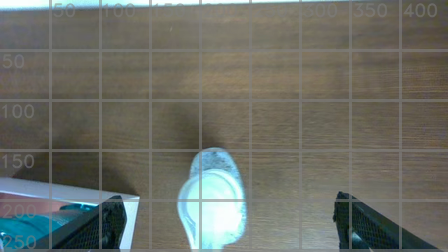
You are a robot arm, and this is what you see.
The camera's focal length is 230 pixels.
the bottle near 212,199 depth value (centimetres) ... 12.8
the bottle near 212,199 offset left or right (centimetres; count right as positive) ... -0.5
